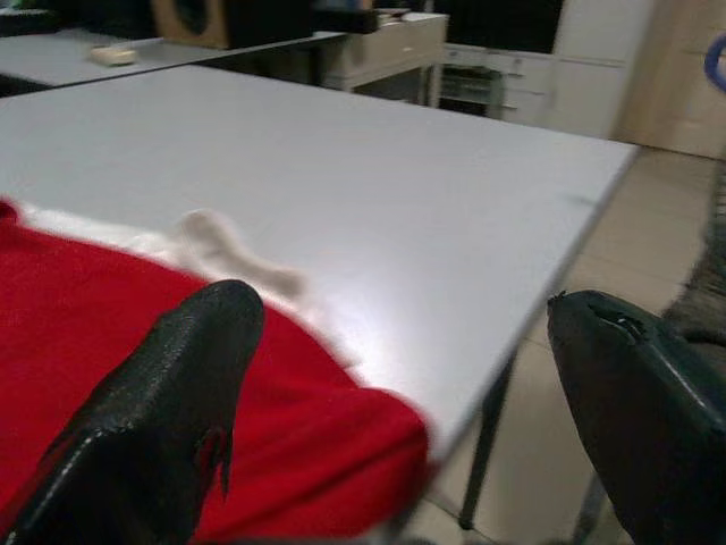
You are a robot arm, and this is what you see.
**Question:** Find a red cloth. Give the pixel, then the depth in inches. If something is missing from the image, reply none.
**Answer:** (75, 312), 8.2 inches

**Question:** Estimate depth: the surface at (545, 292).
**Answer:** Roughly 10.8 inches from the viewpoint.

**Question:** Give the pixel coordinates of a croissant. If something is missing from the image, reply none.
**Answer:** none

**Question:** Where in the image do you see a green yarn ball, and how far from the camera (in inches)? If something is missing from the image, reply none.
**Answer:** none

